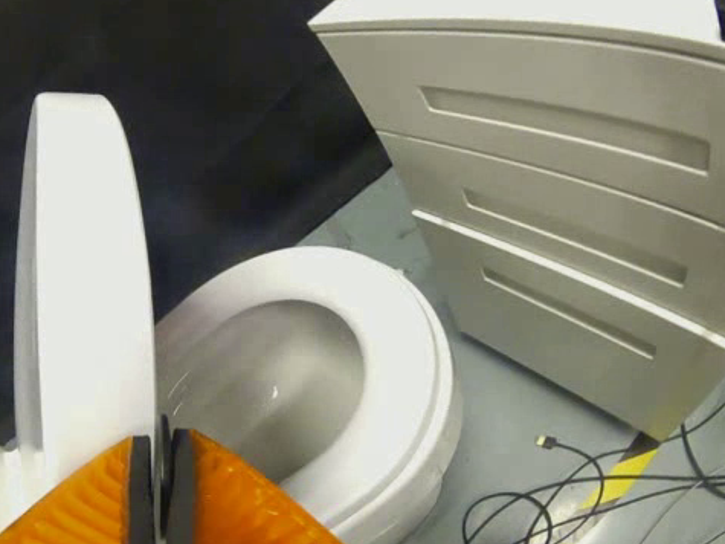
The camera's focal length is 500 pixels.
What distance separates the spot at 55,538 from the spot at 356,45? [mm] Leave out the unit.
400

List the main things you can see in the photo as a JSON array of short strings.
["toilet", "white drawer cabinet", "black cables", "yellow and black floor tape", "grey floor", "orange gripper fingers", "black backdrop"]

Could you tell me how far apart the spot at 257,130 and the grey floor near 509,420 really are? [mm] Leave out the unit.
807

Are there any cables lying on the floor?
Yes, some black cables are lying on the floor.

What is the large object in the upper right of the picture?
It is a white cabinet with three drawer-like panels.

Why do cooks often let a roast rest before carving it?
Resting helps the meat hold on to its juices when it is cut.

